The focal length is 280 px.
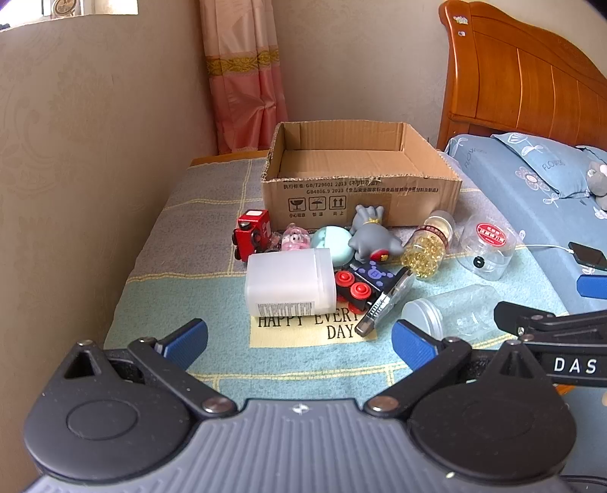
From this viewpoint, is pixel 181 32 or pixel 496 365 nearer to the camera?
pixel 496 365

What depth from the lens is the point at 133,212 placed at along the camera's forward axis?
0.420 meters

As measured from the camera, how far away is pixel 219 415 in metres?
0.057

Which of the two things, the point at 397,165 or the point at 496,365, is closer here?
the point at 496,365

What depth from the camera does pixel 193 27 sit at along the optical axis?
1.874ft

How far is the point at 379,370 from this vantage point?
0.743 ft

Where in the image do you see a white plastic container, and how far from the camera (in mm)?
[288,280], 254 mm

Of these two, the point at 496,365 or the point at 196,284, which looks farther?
the point at 196,284

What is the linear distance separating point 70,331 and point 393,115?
4.256 ft

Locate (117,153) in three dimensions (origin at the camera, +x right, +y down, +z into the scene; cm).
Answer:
(-29.1, -16.2, 35.9)

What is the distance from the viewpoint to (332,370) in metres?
0.230

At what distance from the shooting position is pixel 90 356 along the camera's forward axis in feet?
0.236

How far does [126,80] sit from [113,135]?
0.366 ft

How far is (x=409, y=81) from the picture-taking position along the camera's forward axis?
97.4 cm

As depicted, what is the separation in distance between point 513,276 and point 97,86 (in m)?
0.635

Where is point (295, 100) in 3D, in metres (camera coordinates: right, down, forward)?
(-0.021, -0.640, 1.049)

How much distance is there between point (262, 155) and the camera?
0.541 meters

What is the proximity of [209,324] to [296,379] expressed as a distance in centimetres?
10.5
